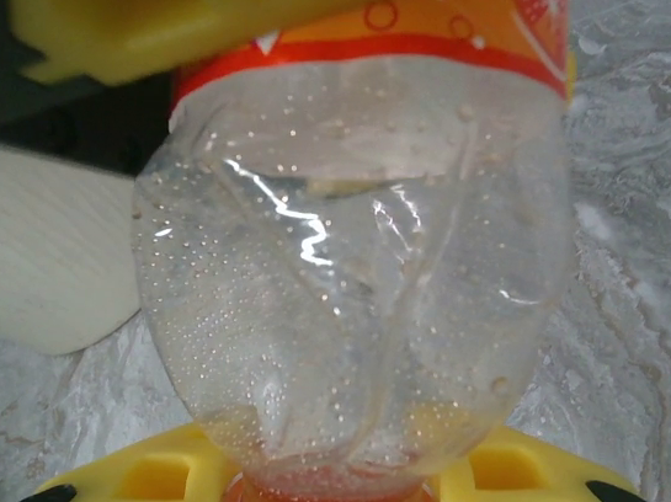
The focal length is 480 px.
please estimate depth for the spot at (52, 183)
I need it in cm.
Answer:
Approximately 34.7 centimetres
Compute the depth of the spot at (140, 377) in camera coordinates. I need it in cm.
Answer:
Approximately 37.9 centimetres
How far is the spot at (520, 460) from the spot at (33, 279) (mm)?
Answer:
Approximately 395 millimetres
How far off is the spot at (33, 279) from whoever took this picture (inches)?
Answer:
Approximately 14.4 inches
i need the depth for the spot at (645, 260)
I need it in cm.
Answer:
Approximately 26.6 centimetres
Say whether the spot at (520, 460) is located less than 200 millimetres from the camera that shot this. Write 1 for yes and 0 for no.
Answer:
1
